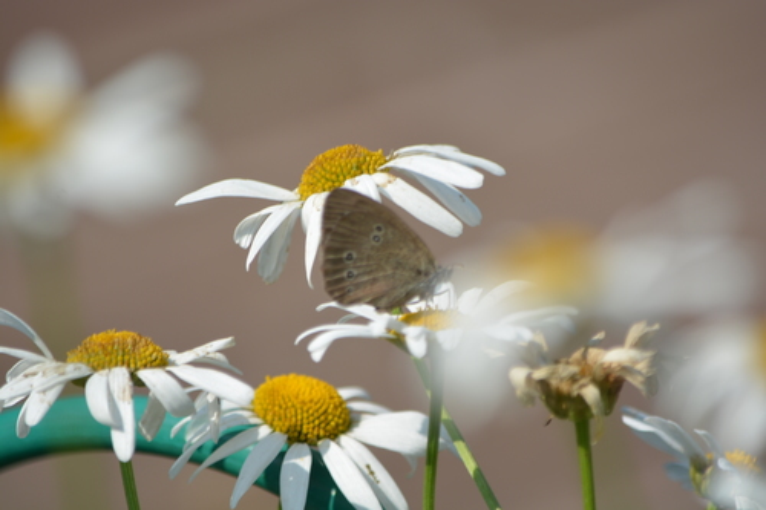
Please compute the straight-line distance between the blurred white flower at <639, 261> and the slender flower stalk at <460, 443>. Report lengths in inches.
approx. 1.5 inches
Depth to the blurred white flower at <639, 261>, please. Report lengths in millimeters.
approx. 201 millimeters
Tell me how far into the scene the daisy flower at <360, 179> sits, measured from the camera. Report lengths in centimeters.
approx. 23.4 centimeters
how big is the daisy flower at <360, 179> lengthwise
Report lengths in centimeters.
approx. 5.4 centimeters
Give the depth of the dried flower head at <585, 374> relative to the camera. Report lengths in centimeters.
approx. 19.8 centimeters
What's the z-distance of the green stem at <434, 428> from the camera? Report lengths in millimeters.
approx. 193 millimeters
